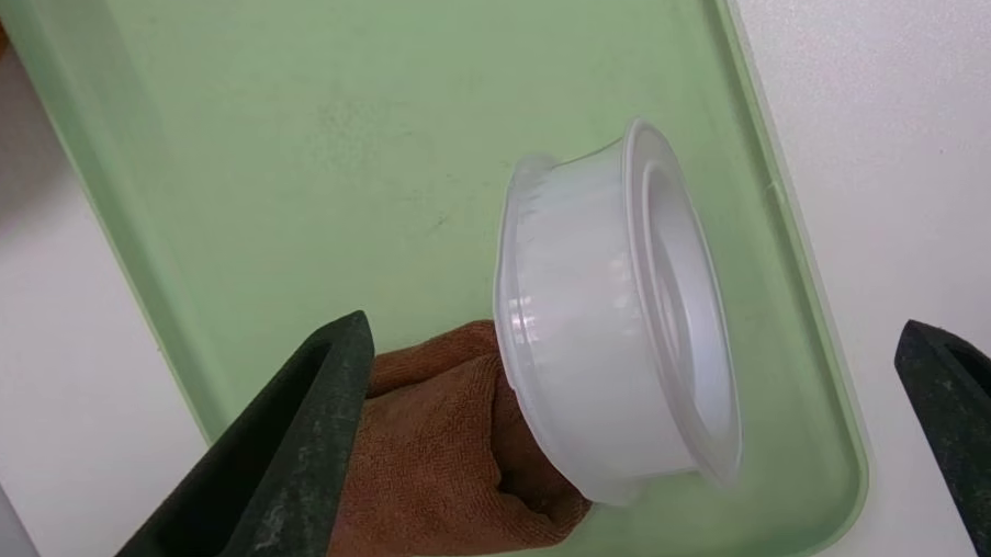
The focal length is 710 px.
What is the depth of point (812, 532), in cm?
26.6
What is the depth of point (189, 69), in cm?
27.9
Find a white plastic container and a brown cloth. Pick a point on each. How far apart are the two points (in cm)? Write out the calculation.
White plastic container: pixel (610, 311), depth ≈ 16.1 cm
Brown cloth: pixel (434, 456), depth ≈ 22.3 cm
Difference in the image plane ≈ 6.8 cm
Depth difference = 22.3 - 16.1 = 6.2 cm
Distance = sqrt(difference in the image plane^2 + depth difference^2) = sqrt(6.8^2 + 6.2^2) = 9.2 cm
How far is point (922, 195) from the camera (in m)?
0.227
